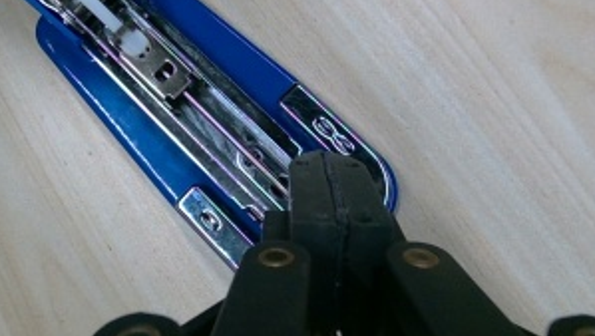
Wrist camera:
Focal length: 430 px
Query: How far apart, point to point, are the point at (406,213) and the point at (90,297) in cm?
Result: I get 10.8 centimeters.
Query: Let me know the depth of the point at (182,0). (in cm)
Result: That's 14.6 centimeters.
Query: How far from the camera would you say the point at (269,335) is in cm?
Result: 4.9 centimeters from the camera.
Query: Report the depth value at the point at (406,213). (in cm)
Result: About 14.0 centimeters.
